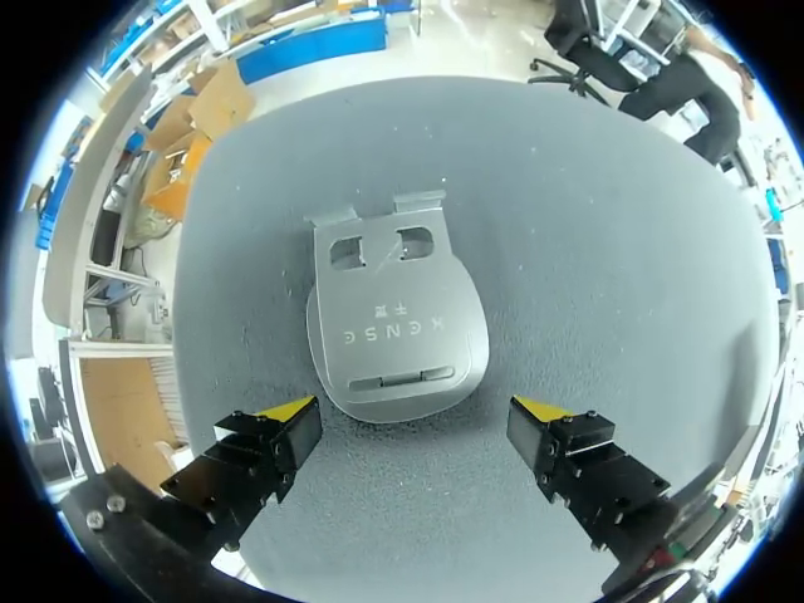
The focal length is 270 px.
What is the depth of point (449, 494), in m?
0.119
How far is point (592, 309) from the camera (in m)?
0.132
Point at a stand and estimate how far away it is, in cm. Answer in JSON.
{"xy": [396, 333], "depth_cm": 10.5}
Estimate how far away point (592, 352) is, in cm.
12.9
